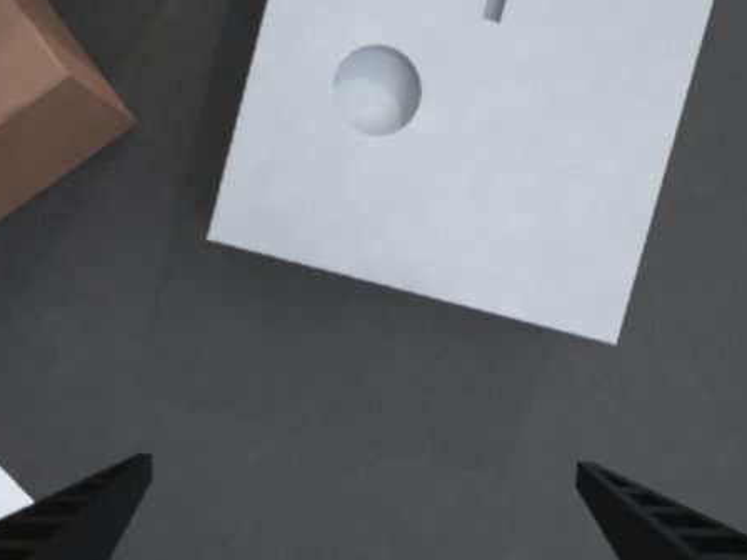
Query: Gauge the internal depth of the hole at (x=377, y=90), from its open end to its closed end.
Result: 6 mm
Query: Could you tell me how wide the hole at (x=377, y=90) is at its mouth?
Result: 25 mm
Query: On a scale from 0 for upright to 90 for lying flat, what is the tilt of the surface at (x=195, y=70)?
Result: 90°
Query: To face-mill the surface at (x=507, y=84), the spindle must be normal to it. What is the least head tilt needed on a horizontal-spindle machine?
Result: 90°
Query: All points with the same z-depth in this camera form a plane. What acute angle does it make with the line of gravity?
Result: 80°
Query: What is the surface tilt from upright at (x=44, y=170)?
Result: 0°
